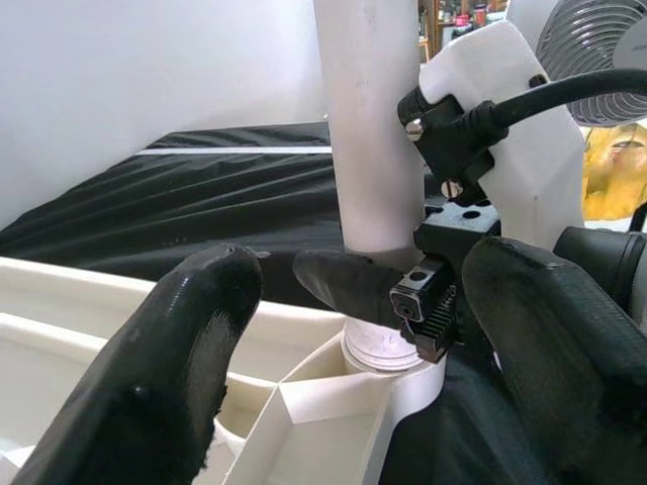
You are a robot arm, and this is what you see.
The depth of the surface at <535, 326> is 7.0 centimeters.
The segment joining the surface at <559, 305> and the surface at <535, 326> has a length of 0.6 centimeters.
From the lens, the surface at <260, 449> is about 18.7 centimeters away.
